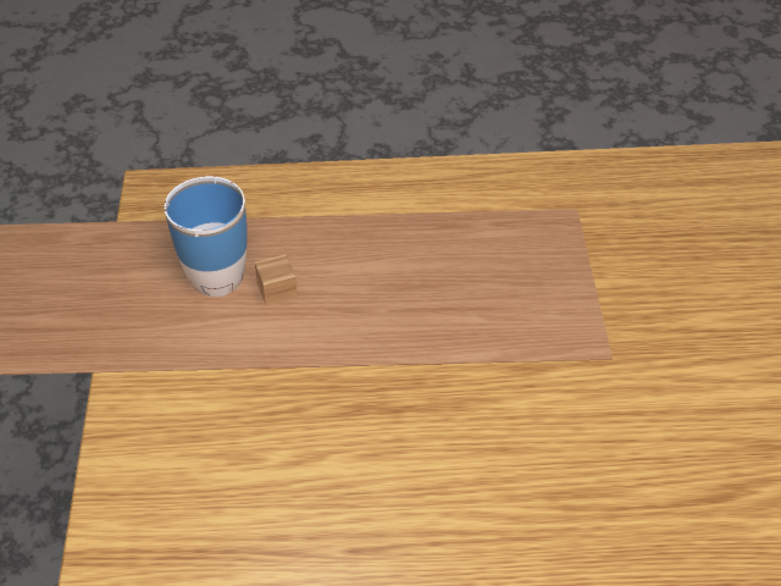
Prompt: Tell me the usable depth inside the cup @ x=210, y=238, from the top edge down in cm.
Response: 9.5 centimeters

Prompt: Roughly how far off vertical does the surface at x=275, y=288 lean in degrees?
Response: 1°

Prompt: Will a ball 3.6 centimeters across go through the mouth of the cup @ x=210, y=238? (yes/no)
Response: yes

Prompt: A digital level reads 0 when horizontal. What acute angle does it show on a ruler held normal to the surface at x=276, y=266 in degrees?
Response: 90°

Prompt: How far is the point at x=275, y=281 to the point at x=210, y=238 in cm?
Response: 7.9 centimeters

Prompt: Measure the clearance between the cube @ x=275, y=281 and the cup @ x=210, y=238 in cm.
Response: 1.0 centimeters

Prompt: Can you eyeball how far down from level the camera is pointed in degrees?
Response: 47°

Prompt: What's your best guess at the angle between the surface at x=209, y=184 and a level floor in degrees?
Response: 89°

